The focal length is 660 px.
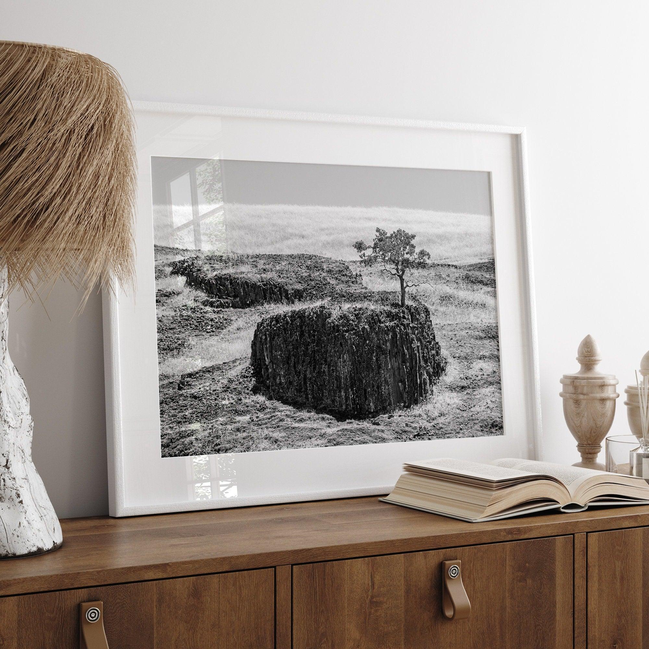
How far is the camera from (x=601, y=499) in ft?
4.00

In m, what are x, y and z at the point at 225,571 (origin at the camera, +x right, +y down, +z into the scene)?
(-0.14, 0.35, 0.95)

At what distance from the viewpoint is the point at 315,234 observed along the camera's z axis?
1.40 m

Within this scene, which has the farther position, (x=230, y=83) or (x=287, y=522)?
(x=230, y=83)

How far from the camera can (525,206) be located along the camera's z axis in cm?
154

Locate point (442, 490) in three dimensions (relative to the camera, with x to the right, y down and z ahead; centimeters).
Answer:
(22, 30, 121)

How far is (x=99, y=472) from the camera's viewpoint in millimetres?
1266

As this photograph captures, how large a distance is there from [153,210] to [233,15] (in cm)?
45

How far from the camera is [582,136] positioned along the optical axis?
5.34ft

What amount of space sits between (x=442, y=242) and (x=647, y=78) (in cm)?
74

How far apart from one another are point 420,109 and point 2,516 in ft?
3.80

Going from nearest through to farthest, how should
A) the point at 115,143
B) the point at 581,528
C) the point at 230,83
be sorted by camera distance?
the point at 115,143
the point at 581,528
the point at 230,83

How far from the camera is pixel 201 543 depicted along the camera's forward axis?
1023 mm

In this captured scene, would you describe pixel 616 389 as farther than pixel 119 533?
Yes

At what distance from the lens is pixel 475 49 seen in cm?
154

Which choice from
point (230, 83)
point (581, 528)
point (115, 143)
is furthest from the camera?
point (230, 83)

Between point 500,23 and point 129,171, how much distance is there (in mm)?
1032

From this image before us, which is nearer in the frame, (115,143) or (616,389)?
(115,143)

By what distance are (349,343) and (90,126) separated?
0.69 metres

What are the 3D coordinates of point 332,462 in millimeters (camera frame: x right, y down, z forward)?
(17, 285, 1368)

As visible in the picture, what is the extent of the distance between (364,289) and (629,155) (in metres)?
0.81

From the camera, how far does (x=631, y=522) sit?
3.84 ft

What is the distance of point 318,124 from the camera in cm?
140
